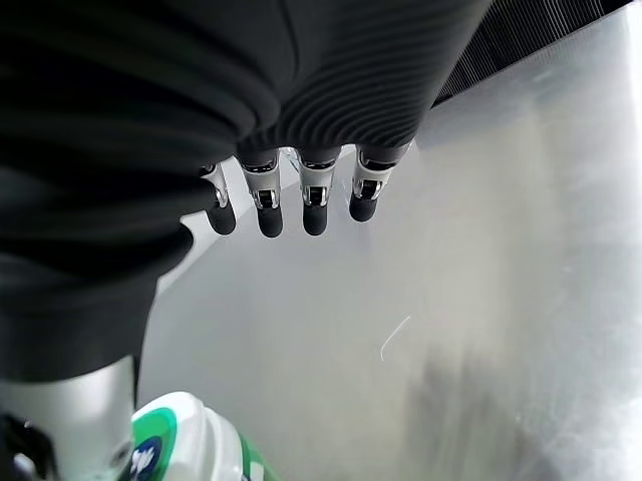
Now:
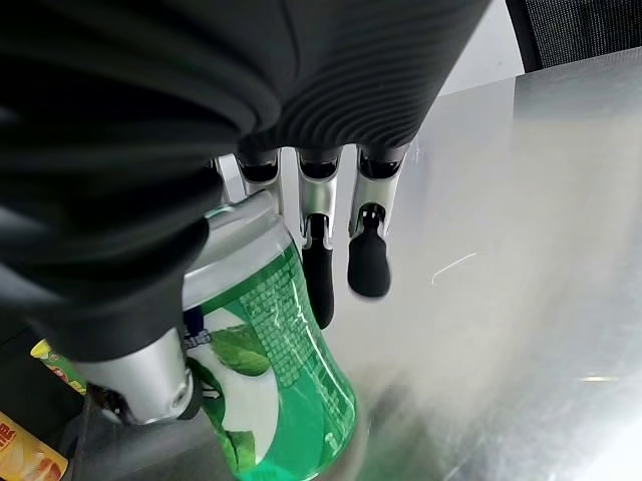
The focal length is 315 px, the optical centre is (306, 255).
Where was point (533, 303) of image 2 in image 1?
[488, 358]
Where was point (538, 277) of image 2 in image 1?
[485, 328]
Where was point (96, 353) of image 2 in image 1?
on the gripper
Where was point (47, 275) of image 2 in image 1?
on the gripper
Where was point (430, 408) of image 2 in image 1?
out of view
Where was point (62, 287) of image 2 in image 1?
on the gripper
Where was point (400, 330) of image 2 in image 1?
[384, 420]
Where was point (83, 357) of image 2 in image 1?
on the gripper
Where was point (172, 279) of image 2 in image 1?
on the gripper
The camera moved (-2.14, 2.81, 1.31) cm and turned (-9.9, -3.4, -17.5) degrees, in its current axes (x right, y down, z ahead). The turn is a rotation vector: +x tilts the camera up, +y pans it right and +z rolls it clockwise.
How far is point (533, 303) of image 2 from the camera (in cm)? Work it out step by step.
In image 1: (488, 358)
Lens distortion: small
With the camera's turn undone = (488, 358) rotated by (9.9, 3.4, 17.5) degrees = (472, 354)
Shift in x = 472 - 533 = -61 px
Pixels from centre = 472 - 306 = 166 px
Depth = (focal length · move right - pixels from centre · move ahead) / shift = (315 · (-2.14) - 166 · 1.31) / (-61) = (-674.1 - 217.46) / (-61) = -891.56 / (-61) = 14.6 cm
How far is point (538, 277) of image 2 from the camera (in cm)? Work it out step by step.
In image 1: (485, 328)
Lens distortion: small
With the camera's turn undone = (485, 328) rotated by (9.9, 3.4, 17.5) degrees = (480, 327)
Shift in x = 480 - 538 = -58 px
Pixels from centre = 480 - 306 = 174 px
Depth = (focal length · move right - pixels from centre · move ahead) / shift = (315 · (-2.14) - 174 · 1.31) / (-58) = (-674.1 - 227.94) / (-58) = -902.04 / (-58) = 15.6 cm
